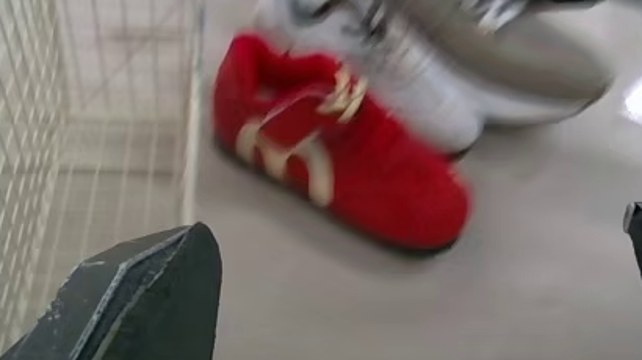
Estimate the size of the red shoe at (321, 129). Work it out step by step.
Actual span ≈ 16.2 cm
Edge pixels: (220, 69), (467, 216)
Span in the image = √((467 − 220)² + (216 − 69)²) = 287 px
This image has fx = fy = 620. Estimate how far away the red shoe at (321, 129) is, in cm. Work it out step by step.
Distance = focal length × actual span ÷ span in the image = 620 × 16.2 ÷ 287 = 35.0 cm
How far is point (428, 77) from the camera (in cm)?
39.7
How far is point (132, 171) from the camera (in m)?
0.33
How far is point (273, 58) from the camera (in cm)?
36.1
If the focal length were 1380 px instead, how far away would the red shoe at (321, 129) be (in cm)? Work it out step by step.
Distance = focal length × actual span ÷ span in the image = 1380 × 16.2 ÷ 287 = 77.9 cm
